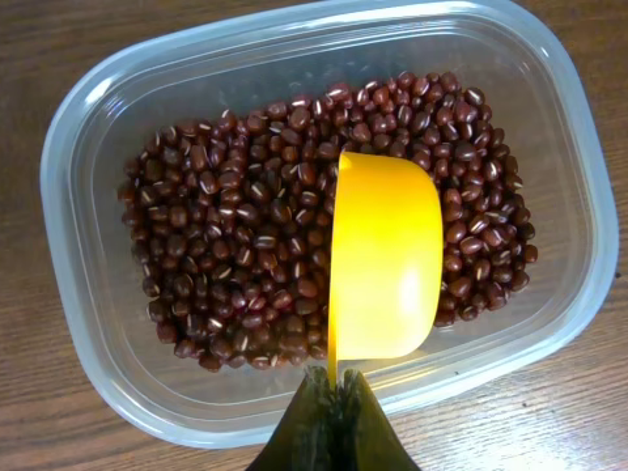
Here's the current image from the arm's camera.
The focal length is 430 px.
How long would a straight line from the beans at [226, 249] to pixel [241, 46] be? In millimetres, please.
I get 62mm.
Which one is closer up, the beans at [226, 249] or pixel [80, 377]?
That's the beans at [226, 249].
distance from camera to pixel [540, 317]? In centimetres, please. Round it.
13cm or so.
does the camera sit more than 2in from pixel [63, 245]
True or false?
True.
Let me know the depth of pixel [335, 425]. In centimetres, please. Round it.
7cm.
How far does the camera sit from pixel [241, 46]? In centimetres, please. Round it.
It's roughly 12cm from the lens.
